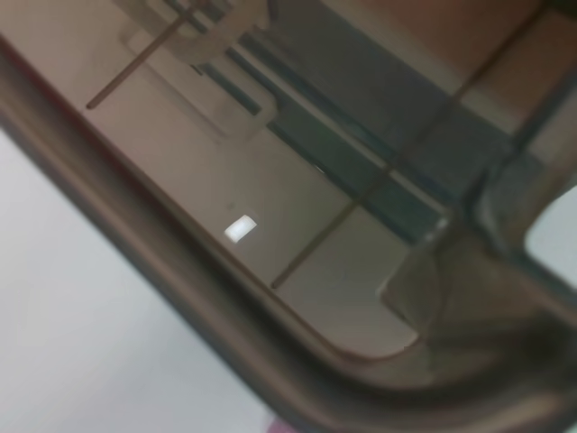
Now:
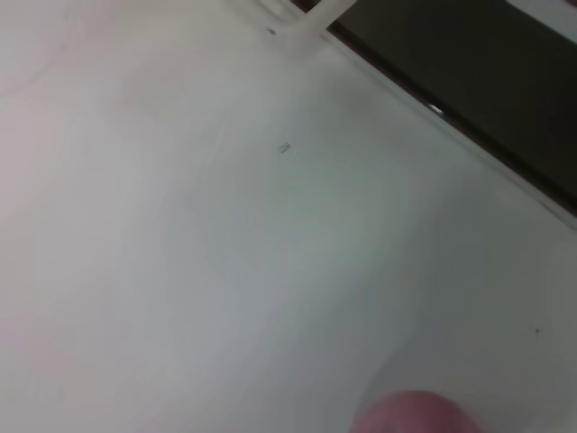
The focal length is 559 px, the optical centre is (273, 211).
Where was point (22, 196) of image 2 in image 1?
[25, 243]
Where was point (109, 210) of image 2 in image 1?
[95, 252]
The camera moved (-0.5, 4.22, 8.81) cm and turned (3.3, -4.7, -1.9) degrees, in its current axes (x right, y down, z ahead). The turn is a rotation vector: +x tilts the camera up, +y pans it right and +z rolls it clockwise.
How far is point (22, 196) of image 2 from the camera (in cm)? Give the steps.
In image 1: (25, 243)
Lens distortion: small
With the camera's turn undone = (25, 243) rotated by (-3.3, 4.7, 1.9) degrees = (76, 267)
Parallax in y = 267 − 196 = 71 px
Pixels from centre = 267 − 211 = 56 px
Depth = (focal length × move down − pixels from centre × move ahead) / parallax = (559 × 4.22 − 56 × 8.81) / 71 = (2358.98 − 493.36) / 71 = 1865.62 / 71 = 26.3 cm
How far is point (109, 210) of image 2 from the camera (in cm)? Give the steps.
In image 1: (95, 252)
Lens distortion: small
With the camera's turn undone = (95, 252) rotated by (-3.3, 4.7, 1.9) degrees = (142, 278)
Parallax in y = 278 − 210 = 68 px
Pixels from centre = 278 − 211 = 67 px
Depth = (focal length × move down − pixels from centre × move ahead) / parallax = (559 × 4.22 − 67 × 8.81) / 68 = (2358.98 − 590.27) / 68 = 1768.71 / 68 = 26.0 cm
